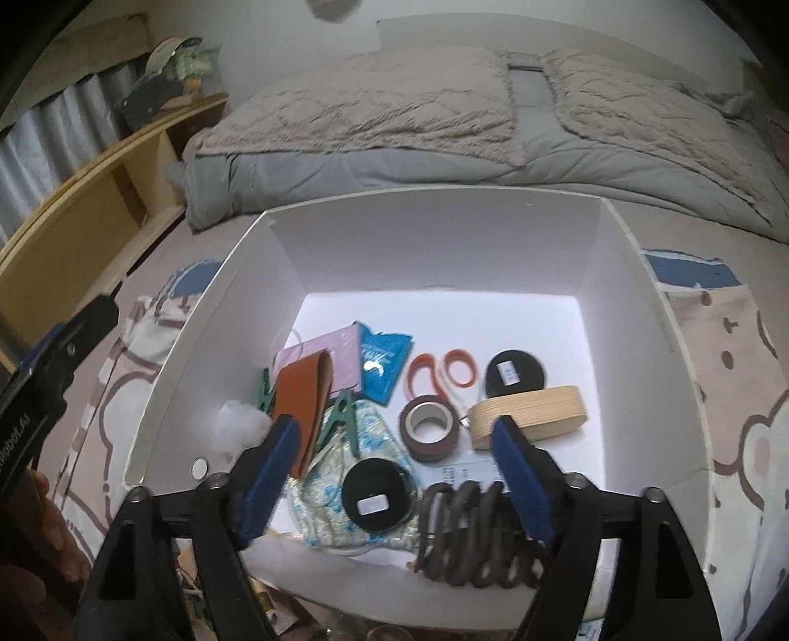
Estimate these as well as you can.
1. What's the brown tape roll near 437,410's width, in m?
0.039 m
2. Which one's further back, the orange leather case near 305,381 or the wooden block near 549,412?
the orange leather case
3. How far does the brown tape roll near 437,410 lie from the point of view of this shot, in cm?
20.1 cm
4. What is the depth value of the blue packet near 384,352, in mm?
257 mm
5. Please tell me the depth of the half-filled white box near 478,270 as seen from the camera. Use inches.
10.9 in
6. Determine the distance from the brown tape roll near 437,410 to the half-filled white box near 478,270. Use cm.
14.4 cm
